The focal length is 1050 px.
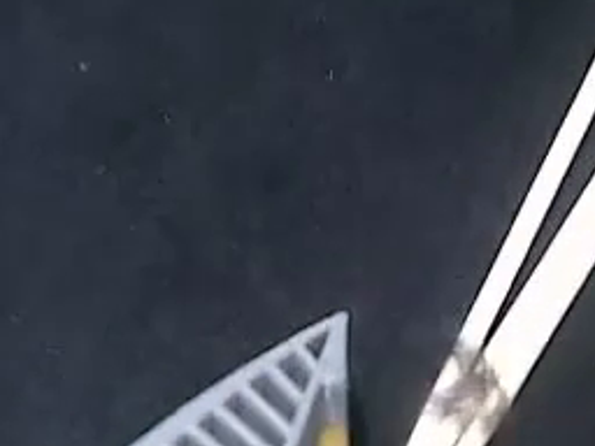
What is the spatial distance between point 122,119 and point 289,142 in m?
0.041

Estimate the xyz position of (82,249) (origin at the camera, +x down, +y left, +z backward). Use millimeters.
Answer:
(6, 50, -258)

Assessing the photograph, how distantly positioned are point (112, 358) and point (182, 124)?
0.058 meters

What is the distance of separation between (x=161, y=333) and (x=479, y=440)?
79 millimetres

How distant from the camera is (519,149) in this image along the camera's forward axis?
0.838ft

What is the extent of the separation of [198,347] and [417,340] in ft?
0.168

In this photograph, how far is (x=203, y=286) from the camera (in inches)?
10.04

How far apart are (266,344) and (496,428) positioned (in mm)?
58

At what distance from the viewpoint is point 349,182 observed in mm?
257

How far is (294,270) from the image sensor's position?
0.254m

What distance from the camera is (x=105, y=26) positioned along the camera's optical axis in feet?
0.869

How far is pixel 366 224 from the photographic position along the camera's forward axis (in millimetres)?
255

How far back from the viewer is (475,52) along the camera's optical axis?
0.852 ft

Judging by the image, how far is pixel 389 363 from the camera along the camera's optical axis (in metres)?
0.250

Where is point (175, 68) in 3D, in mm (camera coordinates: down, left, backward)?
(-38, 30, -263)

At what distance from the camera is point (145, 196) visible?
25.9 cm

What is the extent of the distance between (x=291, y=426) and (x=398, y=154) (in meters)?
0.153

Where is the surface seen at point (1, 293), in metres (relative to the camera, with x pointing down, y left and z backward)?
(0.016, 0.069, -0.257)
